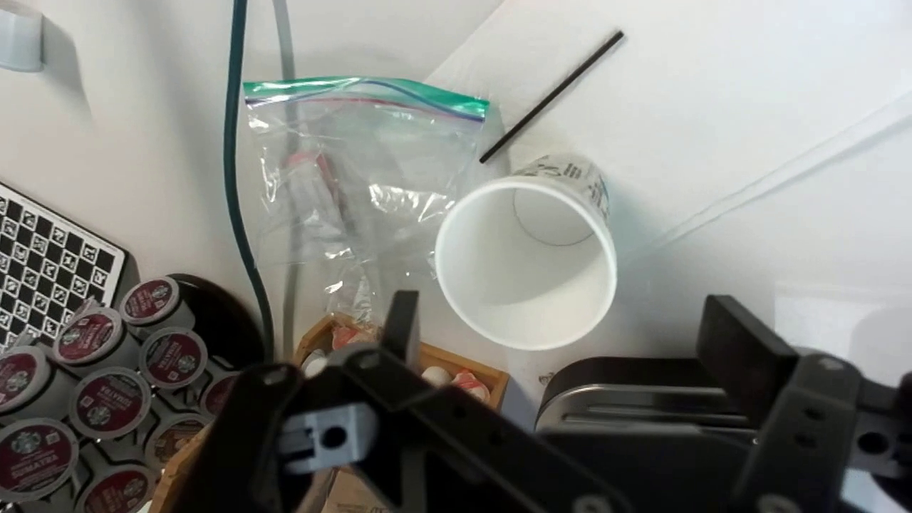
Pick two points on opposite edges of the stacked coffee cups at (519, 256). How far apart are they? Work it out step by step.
True span ≈ 8.6 cm
Opposite edges: (435, 268), (614, 243)
Span in pixels = √((614 − 435)² + (268 − 243)²) = 181 px
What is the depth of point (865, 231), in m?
0.305
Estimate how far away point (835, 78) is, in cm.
28.0
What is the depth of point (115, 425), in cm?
38.6
